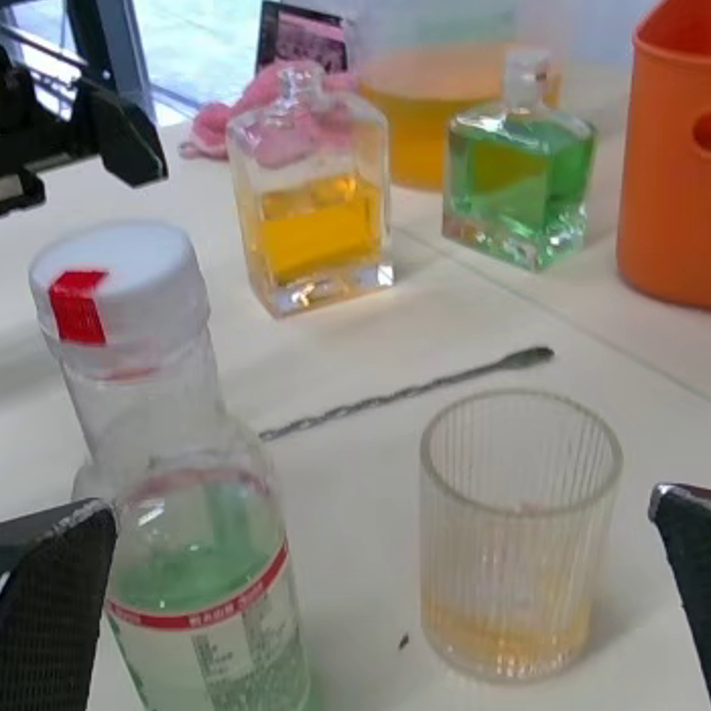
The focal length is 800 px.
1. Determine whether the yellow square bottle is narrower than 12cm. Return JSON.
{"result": true}
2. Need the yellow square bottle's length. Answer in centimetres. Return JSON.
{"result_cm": 14.7}
